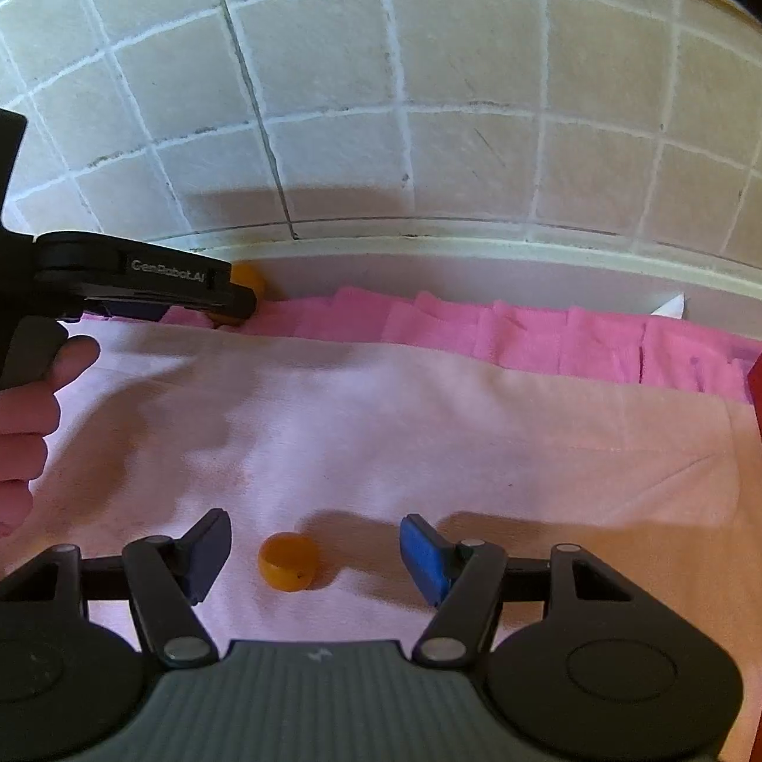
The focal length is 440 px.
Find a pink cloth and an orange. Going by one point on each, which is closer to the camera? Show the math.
Pink cloth: at (645, 350), depth ≈ 19.6 cm
Orange: at (287, 559), depth ≈ 16.8 cm
Depths: 16.8 < 19.6
Closer: orange
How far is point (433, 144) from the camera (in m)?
0.197
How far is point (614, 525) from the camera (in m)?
0.153
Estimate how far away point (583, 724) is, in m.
0.036
